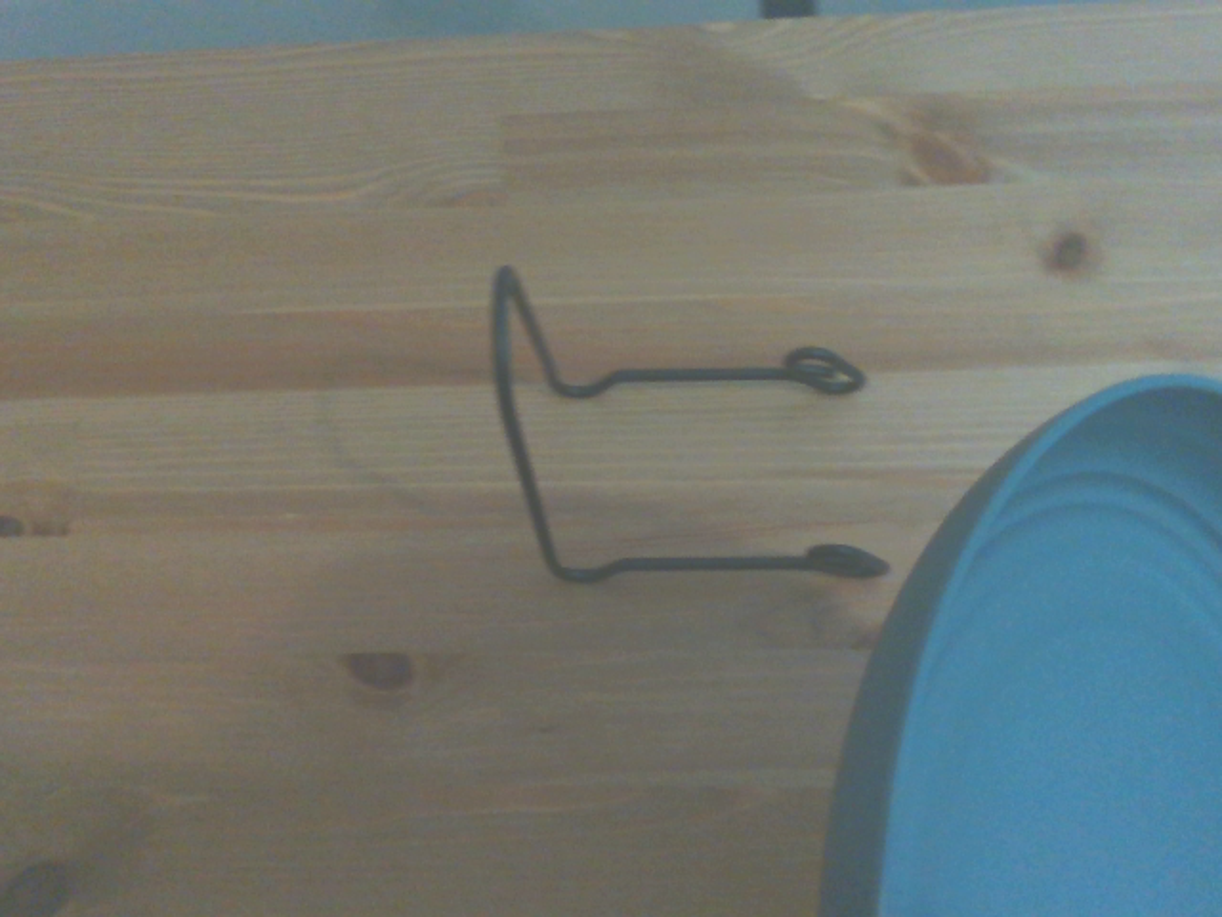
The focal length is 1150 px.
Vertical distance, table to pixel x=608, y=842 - 0.0 centimeters.
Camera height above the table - 40.6 centimeters.
